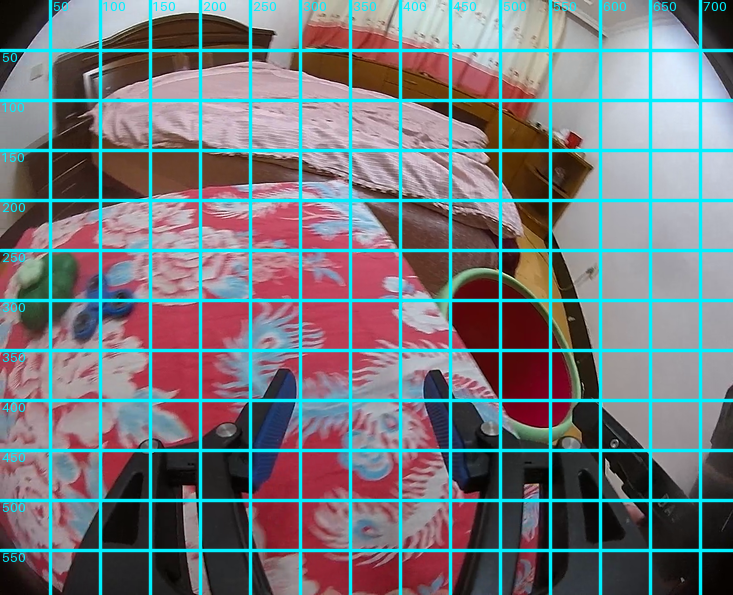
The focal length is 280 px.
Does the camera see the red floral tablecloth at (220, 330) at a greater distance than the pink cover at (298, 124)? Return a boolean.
False

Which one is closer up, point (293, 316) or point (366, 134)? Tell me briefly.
Point (293, 316).

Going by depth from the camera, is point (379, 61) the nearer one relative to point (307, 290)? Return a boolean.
False

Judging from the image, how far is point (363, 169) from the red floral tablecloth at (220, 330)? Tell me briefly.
It comes to 57.2 cm.

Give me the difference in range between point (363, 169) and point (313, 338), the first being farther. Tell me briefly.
Roughly 42.0 cm farther from the camera.

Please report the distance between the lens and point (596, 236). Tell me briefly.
Point (596, 236) sits about 126.9 cm away.

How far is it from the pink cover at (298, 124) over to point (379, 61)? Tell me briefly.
About 252.2 cm apart.

